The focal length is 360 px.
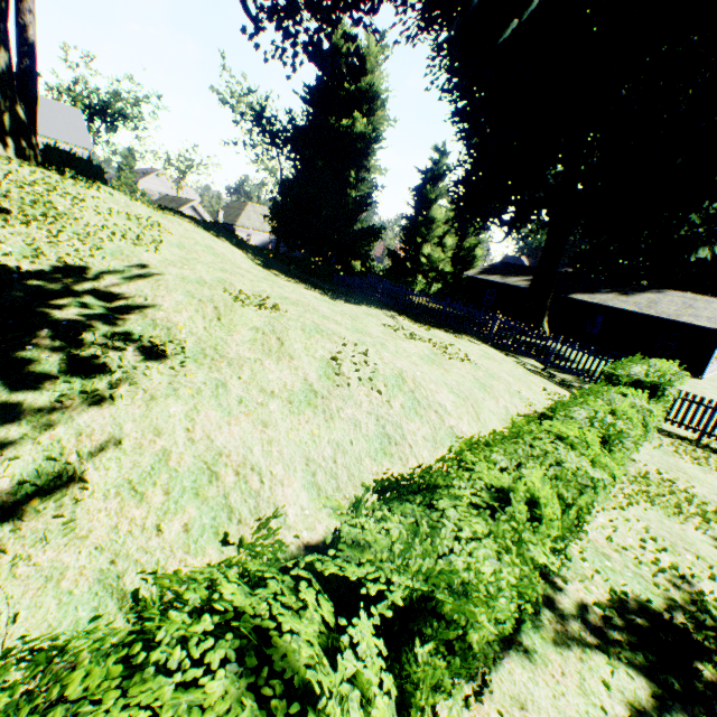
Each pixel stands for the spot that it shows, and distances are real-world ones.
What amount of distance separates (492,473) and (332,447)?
9.36 feet

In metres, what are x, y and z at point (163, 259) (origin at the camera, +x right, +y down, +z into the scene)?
(-4.78, -2.43, 8.77)

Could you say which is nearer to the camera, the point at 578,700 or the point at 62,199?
the point at 578,700

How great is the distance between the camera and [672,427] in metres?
12.4

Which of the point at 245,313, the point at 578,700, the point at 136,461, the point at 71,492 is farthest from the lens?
the point at 245,313

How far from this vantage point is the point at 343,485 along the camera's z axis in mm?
5281

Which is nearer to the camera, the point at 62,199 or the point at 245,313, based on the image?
the point at 245,313

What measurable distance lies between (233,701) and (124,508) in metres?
3.14

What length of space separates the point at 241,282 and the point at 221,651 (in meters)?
8.72

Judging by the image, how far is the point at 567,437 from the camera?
4.75m

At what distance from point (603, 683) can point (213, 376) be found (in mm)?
5830

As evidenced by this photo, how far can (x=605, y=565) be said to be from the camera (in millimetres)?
5094

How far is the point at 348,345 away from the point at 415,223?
37982 millimetres

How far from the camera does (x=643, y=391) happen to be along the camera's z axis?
840 cm

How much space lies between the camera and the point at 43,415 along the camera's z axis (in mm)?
4184

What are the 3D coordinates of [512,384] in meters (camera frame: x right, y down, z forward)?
(4.42, 0.76, 10.28)

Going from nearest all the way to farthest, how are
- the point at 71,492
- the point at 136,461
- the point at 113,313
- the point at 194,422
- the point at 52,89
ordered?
1. the point at 71,492
2. the point at 136,461
3. the point at 194,422
4. the point at 113,313
5. the point at 52,89

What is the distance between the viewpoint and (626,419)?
5770mm

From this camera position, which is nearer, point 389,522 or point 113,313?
point 389,522

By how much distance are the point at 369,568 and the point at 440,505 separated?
2.72ft

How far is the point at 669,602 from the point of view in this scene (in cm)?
468

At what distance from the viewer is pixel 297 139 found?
36562mm

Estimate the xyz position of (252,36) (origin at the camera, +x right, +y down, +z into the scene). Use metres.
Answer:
(-4.74, -14.42, 16.05)
